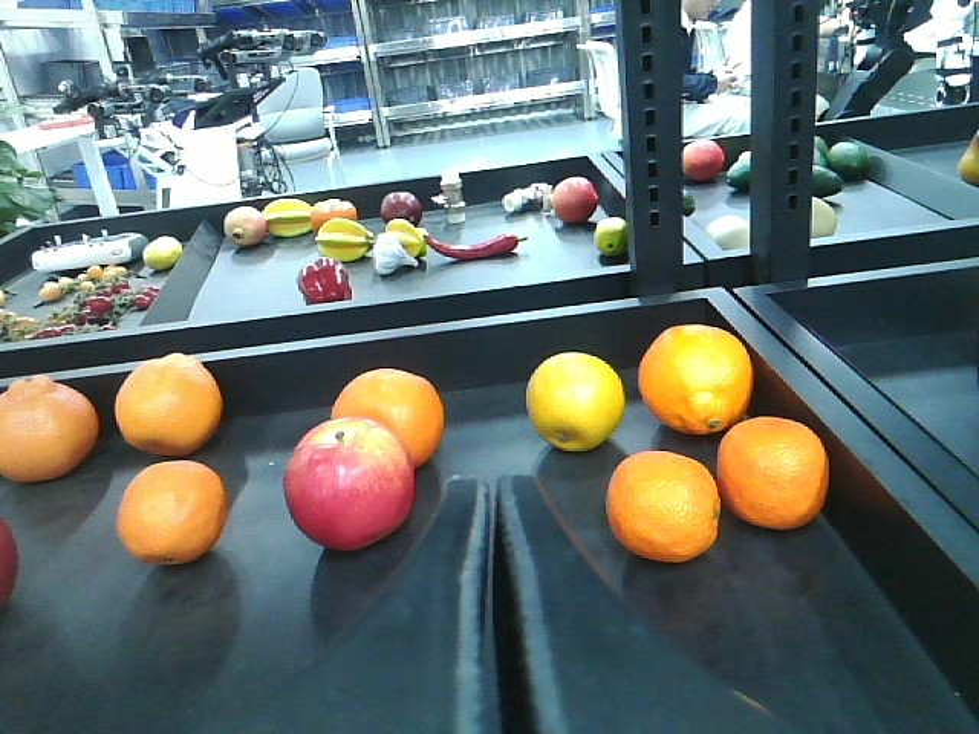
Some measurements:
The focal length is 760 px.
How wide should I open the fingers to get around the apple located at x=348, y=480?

9.3 centimetres

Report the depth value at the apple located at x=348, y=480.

53.0 centimetres

